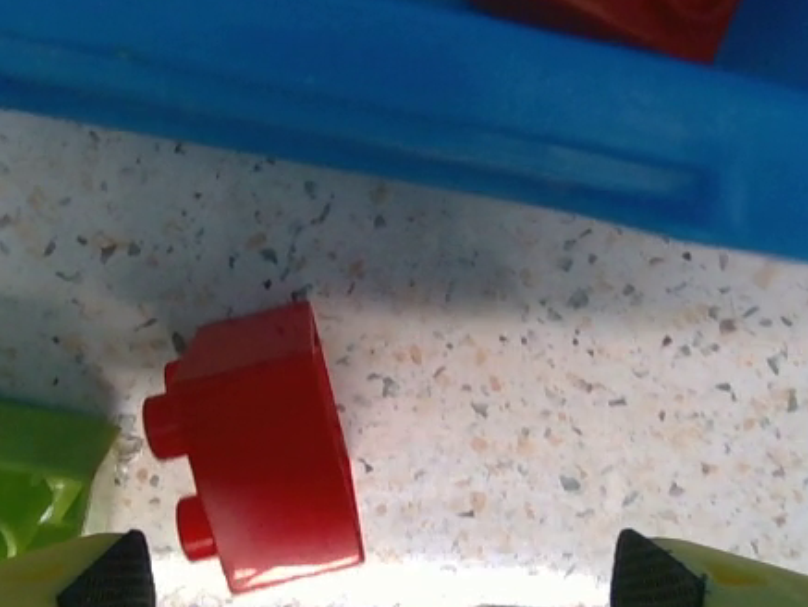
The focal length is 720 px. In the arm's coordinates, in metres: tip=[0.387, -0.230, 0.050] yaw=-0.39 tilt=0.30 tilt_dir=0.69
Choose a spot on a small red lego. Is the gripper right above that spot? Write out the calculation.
Small red lego: pixel (252, 469)
Where the gripper would land: (377, 549)
Error right in the image ≈ -0.017 m
Error up in the image ≈ 0.012 m
Image right, in the arm's axes = (cos(yaw), sin(yaw)) = (cos(-0.39), sin(-0.39)) = (0.925, -0.380)
Image up, in the arm's axes = (-sin(yaw), cos(yaw)) = (0.380, 0.925)
Move = error right * image right + error up * image up = -0.017 * (0.925, -0.380) + 0.012 * (0.380, 0.925) = (-0.011, 0.018) m
Goal = tip + move = (0.387, -0.230) + (-0.011, 0.018) = (0.376, -0.212) m
Length of the move = sqrt((-0.011)^2 + 0.018^2) = 0.021 m
Lined up (within 0.02 m)? 0.021 >= 0.02, so no
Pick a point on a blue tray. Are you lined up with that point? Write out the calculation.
Blue tray: pixel (339, 106)
Where the gripper would land: (377, 549)
Error right in the image ≈ -0.007 m
Error up in the image ≈ 0.057 m
Image right, in the arm's axes = (cos(yaw), sin(yaw)) = (cos(-0.39), sin(-0.39)) = (0.925, -0.380)
Image up, in the arm's axes = (-sin(yaw), cos(yaw)) = (0.380, 0.925)
Move = error right * image right + error up * image up = -0.007 * (0.925, -0.380) + 0.057 * (0.380, 0.925) = (0.015, 0.055) m
Goal = tip + move = (0.387, -0.230) + (0.015, 0.055) = (0.402, -0.175) m
Length of the move = sqrt(0.015^2 + 0.055^2) = 0.057 m
Lined up (within 0.02 m)? 0.057 >= 0.02, so no
